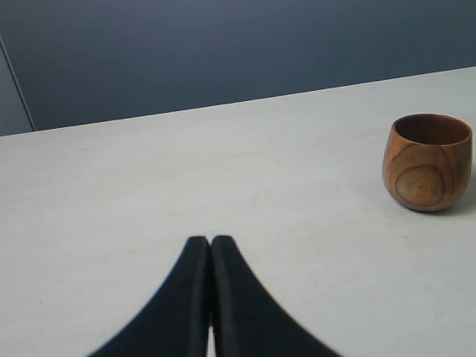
- So is the cup at (428, 154) left of the fingers, or right of them? Return JSON.
- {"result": "right"}
- how far ahead of the gripper tips is the cup at (428, 154) along its axis
[inches] Return JSON.
- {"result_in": 9.4}
